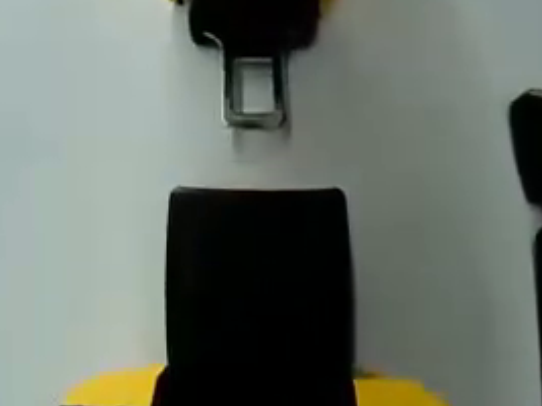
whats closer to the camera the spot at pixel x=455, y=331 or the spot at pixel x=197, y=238 spot at pixel x=197, y=238
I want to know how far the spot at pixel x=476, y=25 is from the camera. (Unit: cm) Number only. 17.2
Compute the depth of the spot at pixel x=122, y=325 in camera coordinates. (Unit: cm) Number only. 12.5
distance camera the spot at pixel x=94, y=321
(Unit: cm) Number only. 12.5
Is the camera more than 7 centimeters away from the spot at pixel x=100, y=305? Yep.
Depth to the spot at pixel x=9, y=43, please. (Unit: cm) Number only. 15.3
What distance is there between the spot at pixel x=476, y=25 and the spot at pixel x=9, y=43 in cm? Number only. 21.3
